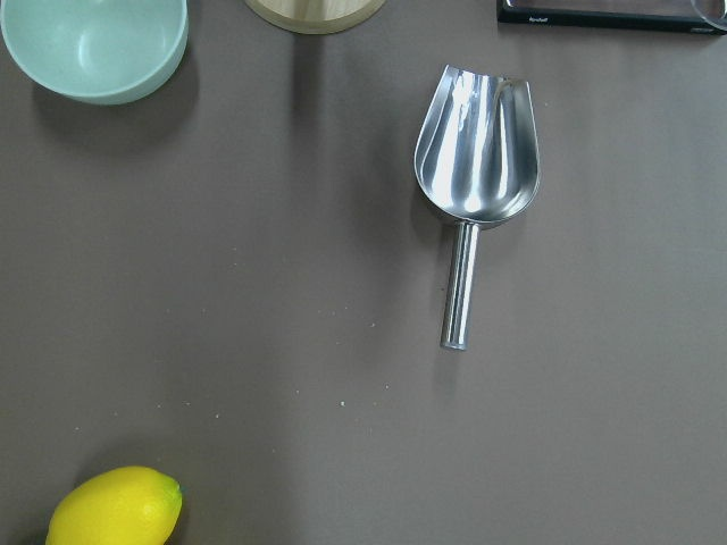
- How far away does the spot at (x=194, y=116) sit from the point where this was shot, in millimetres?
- 437 mm
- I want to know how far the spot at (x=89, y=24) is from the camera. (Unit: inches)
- 17.0 in
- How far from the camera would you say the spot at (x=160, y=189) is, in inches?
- 16.9 in
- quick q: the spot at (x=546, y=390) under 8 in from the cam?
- no
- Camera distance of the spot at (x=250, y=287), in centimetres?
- 42.2 cm
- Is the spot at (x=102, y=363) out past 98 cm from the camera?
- no
